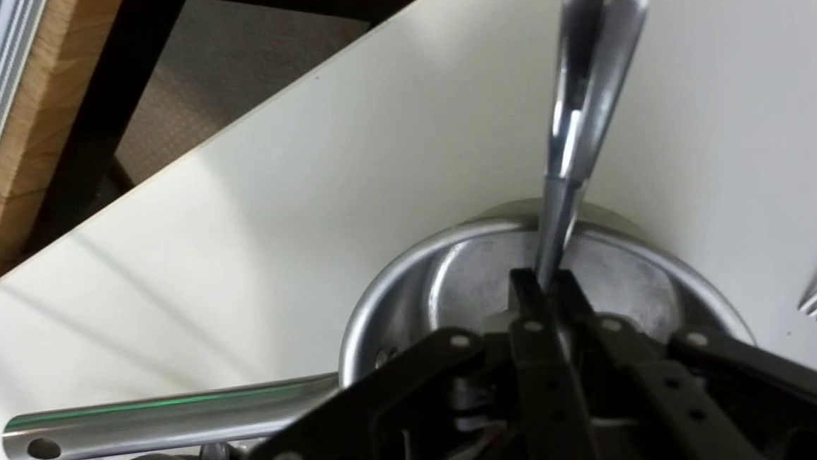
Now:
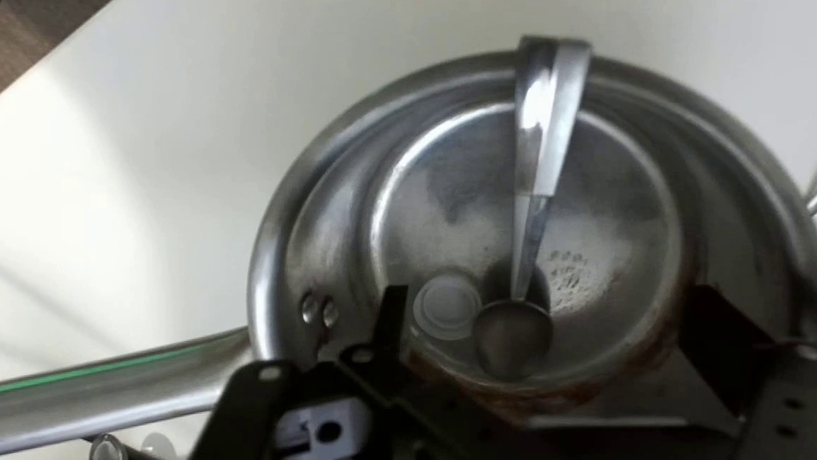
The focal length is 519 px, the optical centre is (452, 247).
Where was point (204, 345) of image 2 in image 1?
[306, 383]
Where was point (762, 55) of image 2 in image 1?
[766, 180]
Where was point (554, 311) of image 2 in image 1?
hidden
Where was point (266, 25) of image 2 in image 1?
[363, 132]
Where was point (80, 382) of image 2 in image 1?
[219, 403]
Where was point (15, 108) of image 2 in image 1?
[172, 178]
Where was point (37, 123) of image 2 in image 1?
[186, 190]
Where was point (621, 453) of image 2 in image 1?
on the gripper
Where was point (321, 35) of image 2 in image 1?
[405, 141]
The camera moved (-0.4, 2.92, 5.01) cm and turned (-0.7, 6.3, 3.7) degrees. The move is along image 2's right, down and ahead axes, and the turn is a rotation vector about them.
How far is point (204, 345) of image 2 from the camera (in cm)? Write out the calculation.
Match in image 1: (306, 383)
Lens distortion: small
Corrected for the turn = (306, 383) rotated by (0.7, -6.3, -3.7) degrees = (252, 392)
Parallax in x = 252 - 204 = 48 px
Pixels from centre = 252 - 452 = -200 px
Depth = (focal length * move right - pixels from centre * move ahead) / parallax = (519 * (-0.4) - (-200) * 5.01) / 48 = (-207.6 - (-1002)) / 48 = 794.4 / 48 = 16.6 cm
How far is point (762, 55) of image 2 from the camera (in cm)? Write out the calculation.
Match in image 1: (766, 180)
Lens distortion: small
Corrected for the turn = (766, 180) rotated by (0.7, -6.3, -3.7) degrees = (688, 160)
Parallax in y = 160 - 55 = 105 px
Pixels from centre = 160 - 247 = -87 px
Depth = (focal length * move down - pixels from centre * move ahead) / parallax = (519 * 2.92 - (-87) * 5.01) / 105 = (1515.48 - (-435.87)) / 105 = 1951.35 / 105 = 18.6 cm
